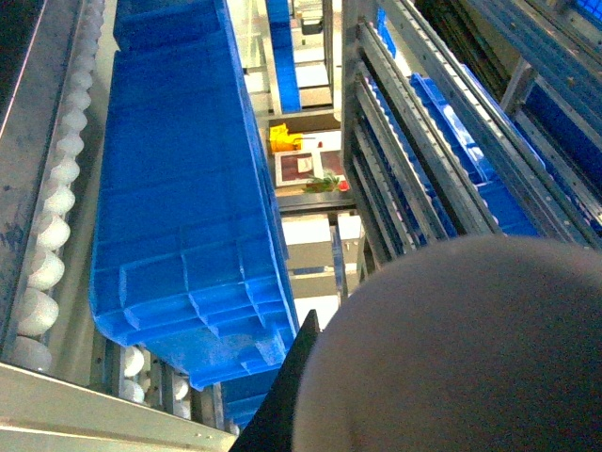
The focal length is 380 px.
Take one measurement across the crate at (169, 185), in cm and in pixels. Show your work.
Actual span ≈ 45.1 cm
Opposite edges: (143, 50), (209, 383)
Apparent span = sqrt((209 - 143)^2 + (383 - 50)^2) = 339 px
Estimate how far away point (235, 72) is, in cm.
47.2
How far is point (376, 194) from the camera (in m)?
1.225
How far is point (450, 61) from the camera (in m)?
0.648
